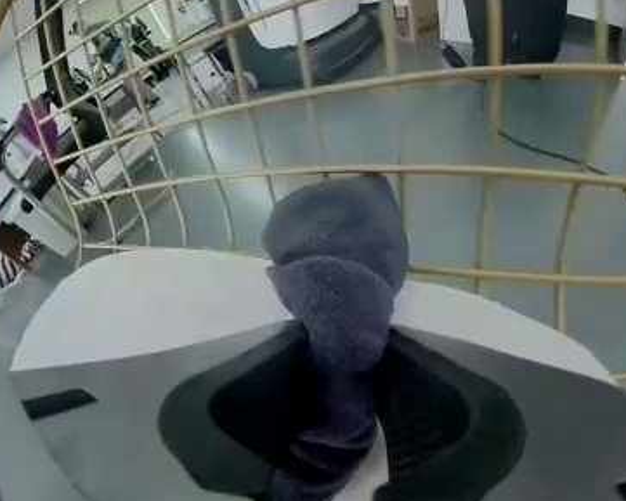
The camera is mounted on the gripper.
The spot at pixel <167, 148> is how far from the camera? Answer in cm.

Somewhere near 145.2 centimeters.

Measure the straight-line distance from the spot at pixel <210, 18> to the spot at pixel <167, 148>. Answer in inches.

I'd say 38.9 inches.

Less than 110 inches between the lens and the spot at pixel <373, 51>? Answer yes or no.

yes

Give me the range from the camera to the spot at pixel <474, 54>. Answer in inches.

Depth: 30.9 inches.

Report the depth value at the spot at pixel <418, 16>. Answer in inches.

Depth: 39.4 inches.

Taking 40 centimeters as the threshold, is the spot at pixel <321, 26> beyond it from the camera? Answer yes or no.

yes

